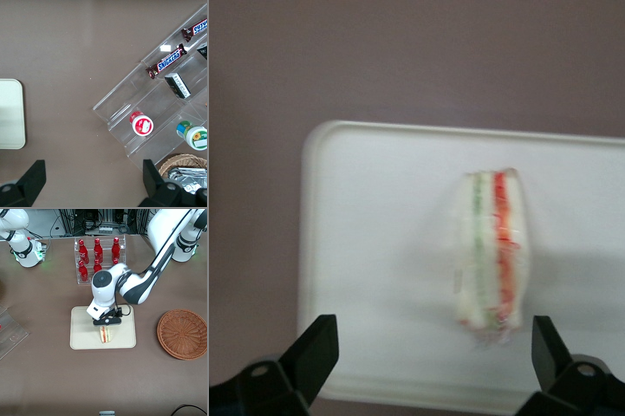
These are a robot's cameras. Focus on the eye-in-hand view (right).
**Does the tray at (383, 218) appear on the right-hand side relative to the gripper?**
no

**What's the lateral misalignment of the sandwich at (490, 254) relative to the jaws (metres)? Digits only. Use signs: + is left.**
-0.037

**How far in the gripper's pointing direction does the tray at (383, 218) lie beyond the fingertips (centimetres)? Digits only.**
15.7

